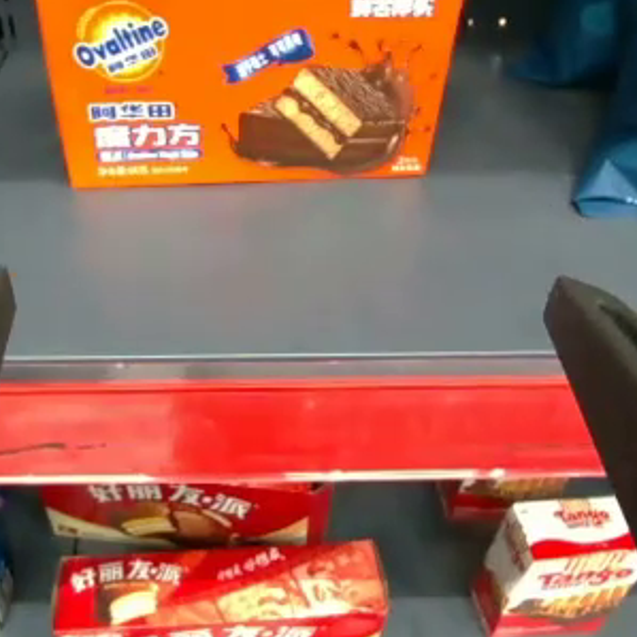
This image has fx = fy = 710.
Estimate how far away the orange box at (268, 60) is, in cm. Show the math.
Physical span: about 17.4 cm
Opposite edges: (49, 65), (449, 57)
Apparent span = sqrt((449 - 49)^2 + (65 - 57)^2) = 400 px
Distance from the camera = focal length * physical span / apparent span = 710 * 17.4 / 400 = 30.9 cm
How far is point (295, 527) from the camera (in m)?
0.578
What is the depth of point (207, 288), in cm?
28.9
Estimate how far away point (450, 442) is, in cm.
26.1
